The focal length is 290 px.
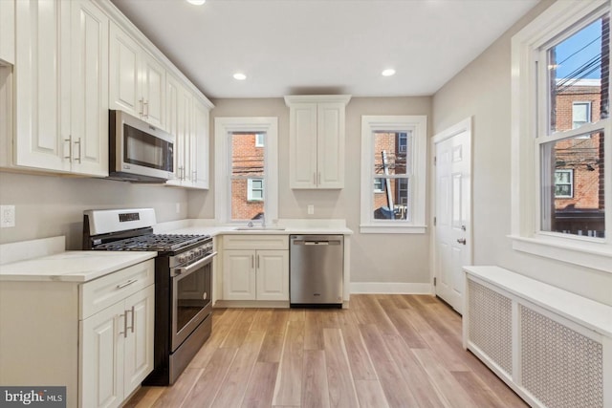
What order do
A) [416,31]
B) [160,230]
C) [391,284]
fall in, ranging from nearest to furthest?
1. [416,31]
2. [160,230]
3. [391,284]

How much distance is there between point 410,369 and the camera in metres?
2.15

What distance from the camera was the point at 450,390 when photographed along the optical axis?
192 cm

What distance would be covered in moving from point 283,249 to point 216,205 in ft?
4.11

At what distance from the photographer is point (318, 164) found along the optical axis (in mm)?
3676

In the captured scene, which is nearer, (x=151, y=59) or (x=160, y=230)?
(x=151, y=59)

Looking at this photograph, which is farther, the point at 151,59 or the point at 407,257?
the point at 407,257

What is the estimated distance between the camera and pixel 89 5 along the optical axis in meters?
1.74

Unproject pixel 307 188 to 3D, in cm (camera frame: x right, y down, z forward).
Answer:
(2, -20, 376)

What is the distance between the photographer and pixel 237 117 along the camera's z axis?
3.96 m

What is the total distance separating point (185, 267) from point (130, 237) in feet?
2.27

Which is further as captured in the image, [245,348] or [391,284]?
[391,284]

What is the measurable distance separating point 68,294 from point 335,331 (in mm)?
2184

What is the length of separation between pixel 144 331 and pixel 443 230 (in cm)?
331

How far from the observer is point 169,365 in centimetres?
195

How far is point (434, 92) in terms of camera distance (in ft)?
12.4

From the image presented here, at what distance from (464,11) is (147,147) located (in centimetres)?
265

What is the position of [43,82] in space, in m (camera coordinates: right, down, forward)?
(-1.34, -0.62, 1.46)

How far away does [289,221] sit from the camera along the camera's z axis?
3945mm

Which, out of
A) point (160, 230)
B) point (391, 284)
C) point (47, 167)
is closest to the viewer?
point (47, 167)

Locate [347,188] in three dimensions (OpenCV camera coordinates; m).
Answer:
(0.57, -0.21, 3.95)

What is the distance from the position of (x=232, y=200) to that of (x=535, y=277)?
11.3 feet

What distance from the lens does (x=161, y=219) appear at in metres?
3.18
